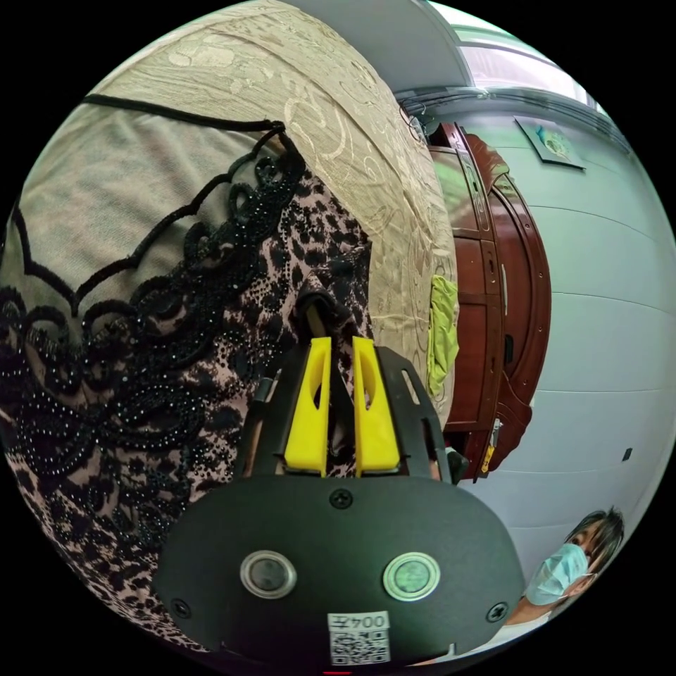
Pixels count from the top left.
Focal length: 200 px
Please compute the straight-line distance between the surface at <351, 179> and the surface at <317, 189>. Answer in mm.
112
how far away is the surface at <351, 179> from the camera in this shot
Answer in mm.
250
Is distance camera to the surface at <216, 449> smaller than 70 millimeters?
no
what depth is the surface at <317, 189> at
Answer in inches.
7.4
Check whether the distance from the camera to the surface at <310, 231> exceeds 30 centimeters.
no
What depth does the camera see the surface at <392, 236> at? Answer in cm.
40.3
